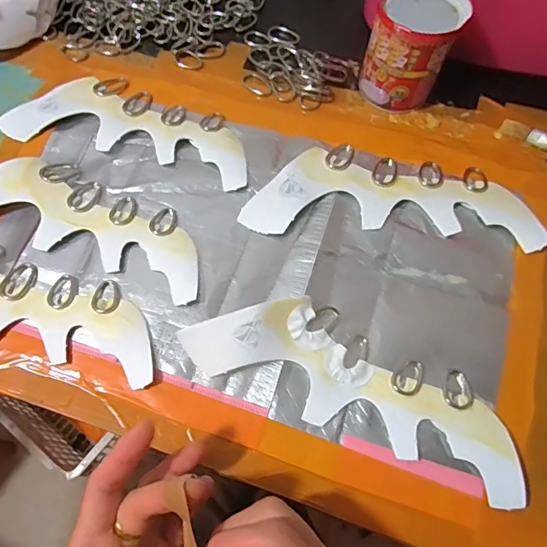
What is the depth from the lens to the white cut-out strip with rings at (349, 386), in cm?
30.7
